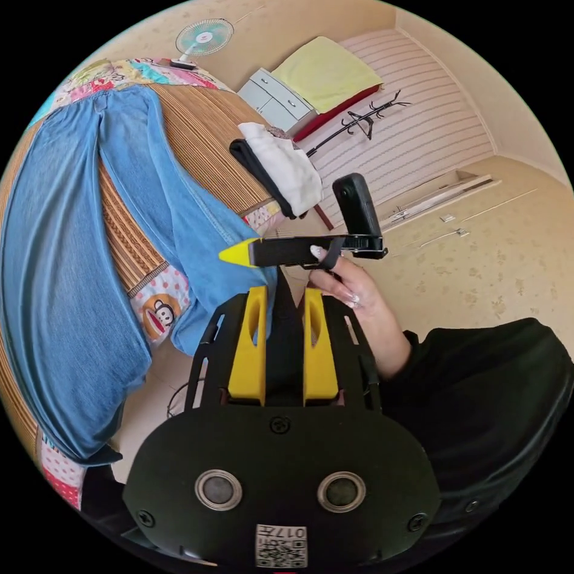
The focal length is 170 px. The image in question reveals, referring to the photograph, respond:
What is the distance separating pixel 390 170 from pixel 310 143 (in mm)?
1542

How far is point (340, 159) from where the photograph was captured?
254.2cm

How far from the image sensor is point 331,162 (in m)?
2.649

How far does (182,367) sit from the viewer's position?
993mm

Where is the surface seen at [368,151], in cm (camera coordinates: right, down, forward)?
(143.1, -242.3, 226.6)

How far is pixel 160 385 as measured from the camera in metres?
0.840

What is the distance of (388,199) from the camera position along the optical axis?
2799 millimetres

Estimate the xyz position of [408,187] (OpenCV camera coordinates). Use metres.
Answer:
(2.312, -1.931, 2.444)

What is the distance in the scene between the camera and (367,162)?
2.413 metres

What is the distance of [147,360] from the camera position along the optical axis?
0.300 metres

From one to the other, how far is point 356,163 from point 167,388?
3.982m

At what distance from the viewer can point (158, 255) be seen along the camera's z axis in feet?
1.085

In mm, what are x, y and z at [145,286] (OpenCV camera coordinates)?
(-316, -4, 301)

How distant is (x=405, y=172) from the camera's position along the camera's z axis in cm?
225.3

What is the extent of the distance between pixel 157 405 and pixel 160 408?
0.105ft
